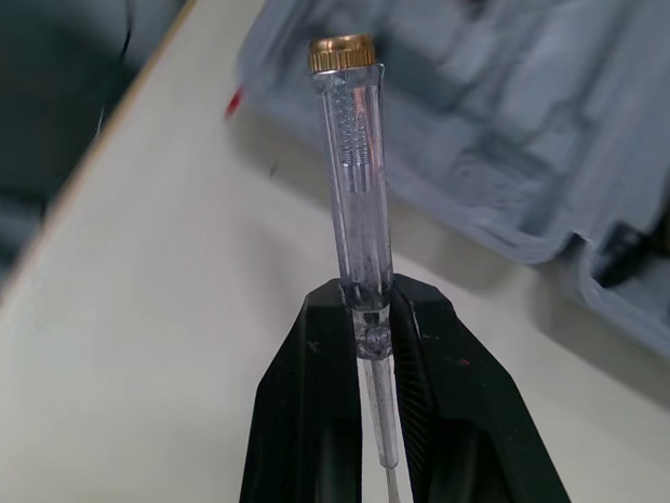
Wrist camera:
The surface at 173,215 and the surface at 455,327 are 0.105 m apart.
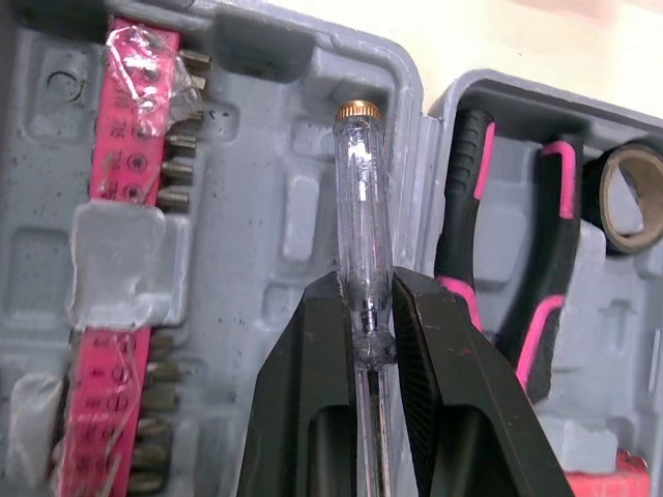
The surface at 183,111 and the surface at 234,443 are 0.094 m apart.
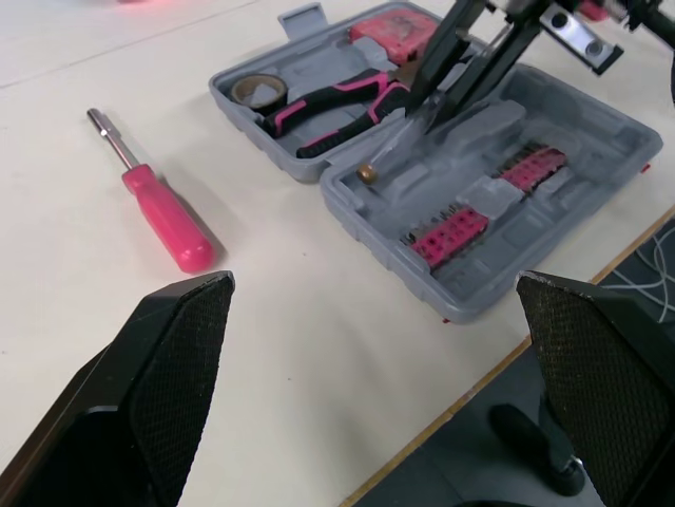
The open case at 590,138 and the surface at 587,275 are 0.105 m apart.
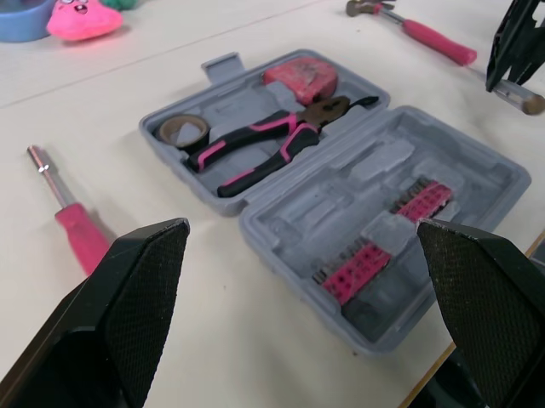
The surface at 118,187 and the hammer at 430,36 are 0.388 m apart.
